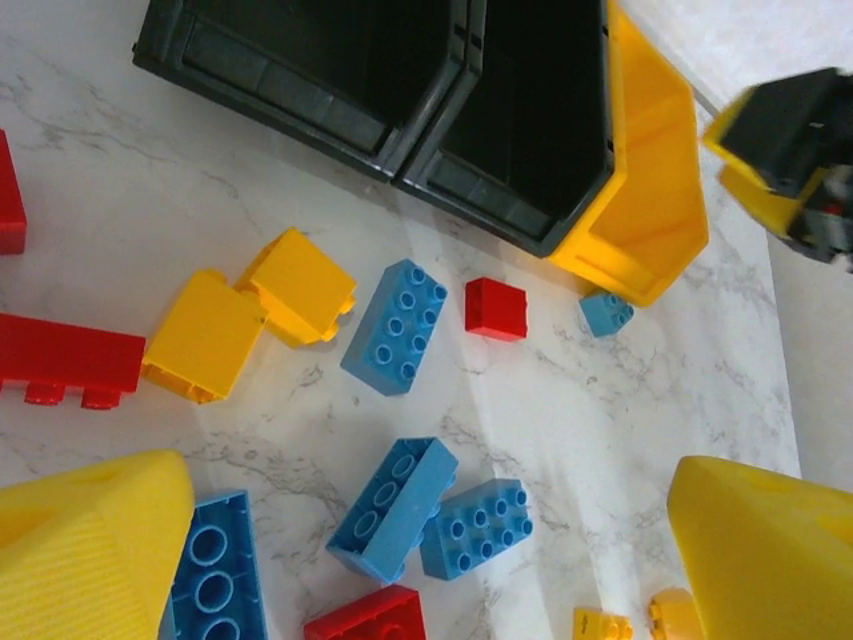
In the camera image, with column numbers increasing leftward, does the yellow lego at 303,290 have a smaller or larger column number than the gripper? Answer: larger
If the photo is cropped starting at the lower edge, would the blue lego at 484,520 be removed before the blue brick at 383,356? Answer: yes
If you listed the objects in the order a Hebrew reader scans a line, which comes last, the blue lego at 484,520 or the yellow lego at 303,290? Answer: the yellow lego
